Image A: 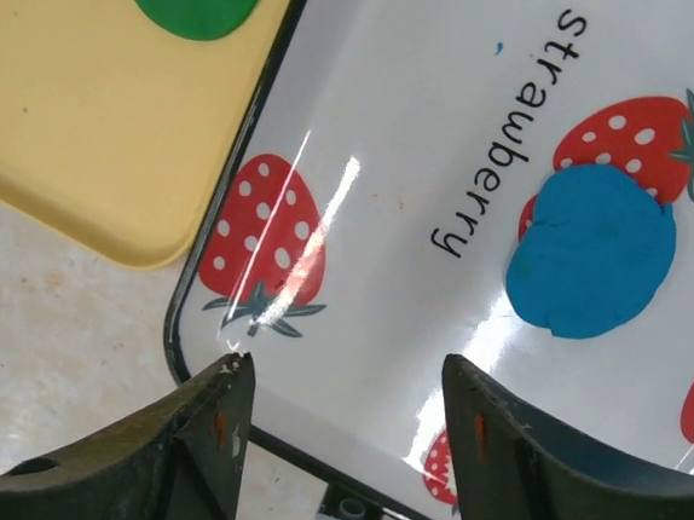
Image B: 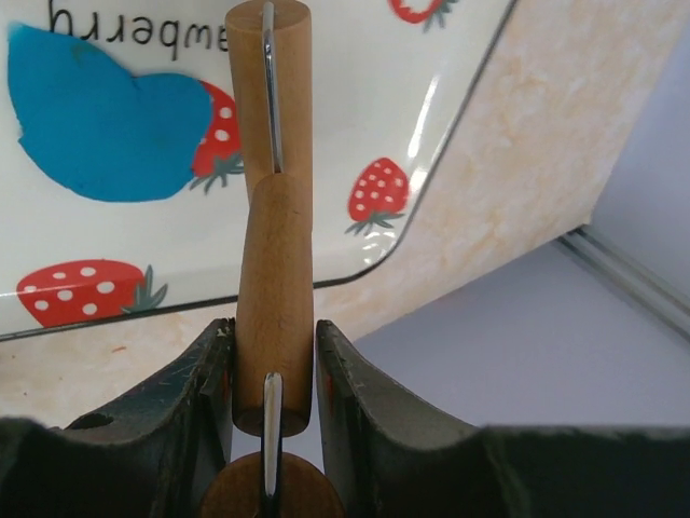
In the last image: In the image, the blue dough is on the left.
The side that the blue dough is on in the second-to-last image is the right.
